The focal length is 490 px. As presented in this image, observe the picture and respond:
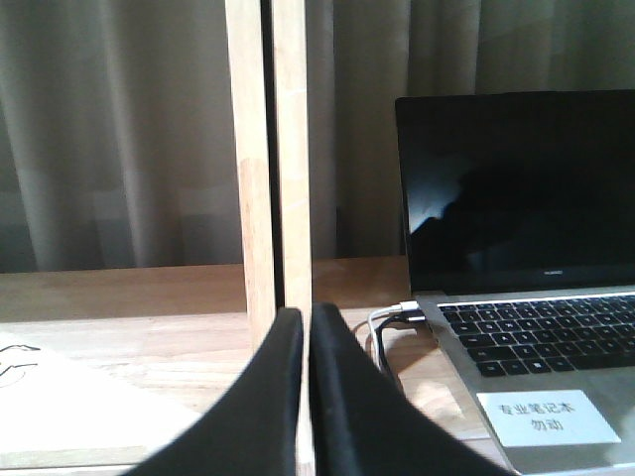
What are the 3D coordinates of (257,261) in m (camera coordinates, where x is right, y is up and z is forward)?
(-0.030, -0.026, 0.292)

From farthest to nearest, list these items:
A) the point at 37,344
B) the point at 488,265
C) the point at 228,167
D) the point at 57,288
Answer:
the point at 228,167
the point at 57,288
the point at 488,265
the point at 37,344

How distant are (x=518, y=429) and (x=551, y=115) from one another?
342 mm

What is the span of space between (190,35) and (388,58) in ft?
0.803

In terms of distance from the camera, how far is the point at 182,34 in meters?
0.600

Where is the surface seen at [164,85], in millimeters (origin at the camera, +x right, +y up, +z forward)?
(-179, 165, 614)

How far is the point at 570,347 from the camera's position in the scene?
410 millimetres

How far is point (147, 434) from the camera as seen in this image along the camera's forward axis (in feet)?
1.138

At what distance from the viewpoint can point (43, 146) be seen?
0.616 meters

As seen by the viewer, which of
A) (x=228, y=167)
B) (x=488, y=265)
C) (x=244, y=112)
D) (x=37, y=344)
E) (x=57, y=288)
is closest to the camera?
(x=244, y=112)

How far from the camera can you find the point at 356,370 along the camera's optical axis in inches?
3.39

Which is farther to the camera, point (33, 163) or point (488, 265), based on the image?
point (33, 163)

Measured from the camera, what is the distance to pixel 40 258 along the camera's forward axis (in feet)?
2.148

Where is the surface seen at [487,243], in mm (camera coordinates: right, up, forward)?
(187, -27, 513)

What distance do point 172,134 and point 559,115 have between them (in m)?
0.455

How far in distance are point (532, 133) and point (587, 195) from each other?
0.089 meters

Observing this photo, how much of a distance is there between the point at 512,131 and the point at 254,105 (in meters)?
0.355

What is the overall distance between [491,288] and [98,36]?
0.533m

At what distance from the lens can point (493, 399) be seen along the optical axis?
0.355 meters

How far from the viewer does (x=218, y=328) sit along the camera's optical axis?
1.552 feet

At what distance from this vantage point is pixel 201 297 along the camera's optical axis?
0.540 m

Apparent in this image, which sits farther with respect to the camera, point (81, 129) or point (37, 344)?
point (81, 129)
